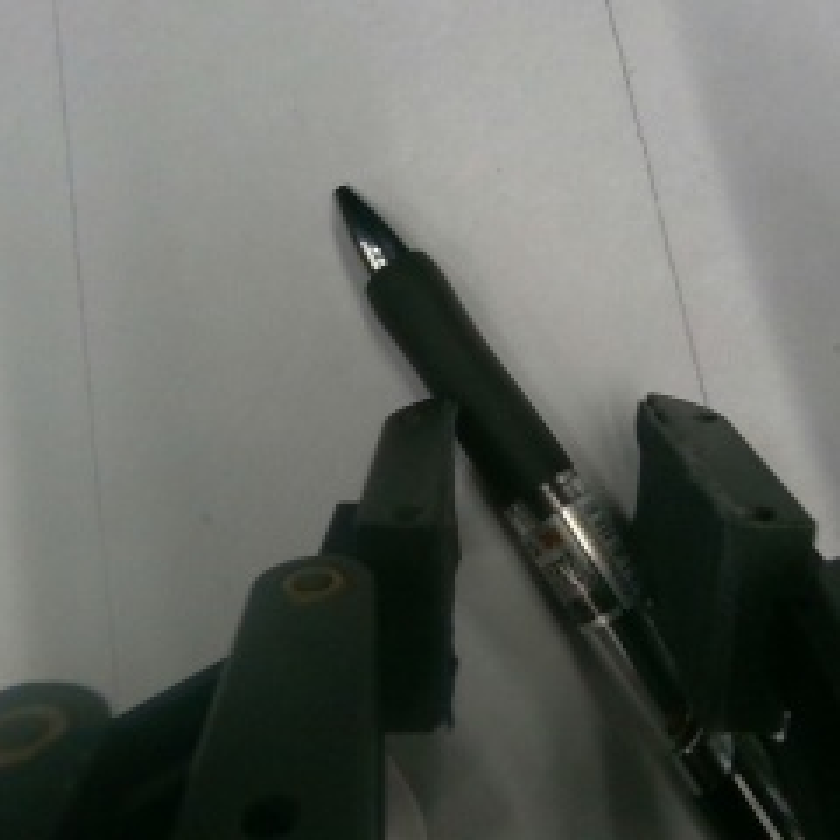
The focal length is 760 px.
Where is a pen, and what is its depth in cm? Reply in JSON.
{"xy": [558, 516], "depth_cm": 8.9}
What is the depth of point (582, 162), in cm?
12.0
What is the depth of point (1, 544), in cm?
11.1
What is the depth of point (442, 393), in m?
0.096
